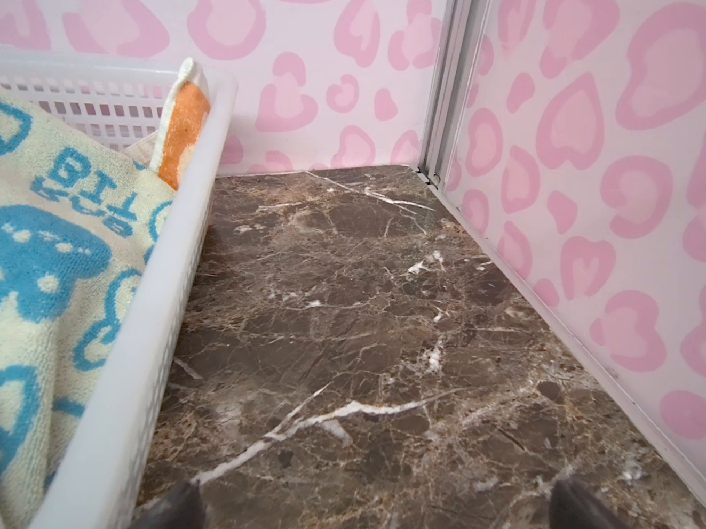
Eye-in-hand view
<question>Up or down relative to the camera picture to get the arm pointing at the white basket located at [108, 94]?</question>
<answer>up</answer>
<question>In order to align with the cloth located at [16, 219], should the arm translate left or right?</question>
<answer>left</answer>
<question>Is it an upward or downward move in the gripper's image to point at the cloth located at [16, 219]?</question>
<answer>up</answer>
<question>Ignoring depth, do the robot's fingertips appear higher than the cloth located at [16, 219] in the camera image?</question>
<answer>no</answer>
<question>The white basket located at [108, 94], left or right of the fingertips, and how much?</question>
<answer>left 245 millimetres</answer>
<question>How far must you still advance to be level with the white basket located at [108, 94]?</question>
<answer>320 millimetres</answer>
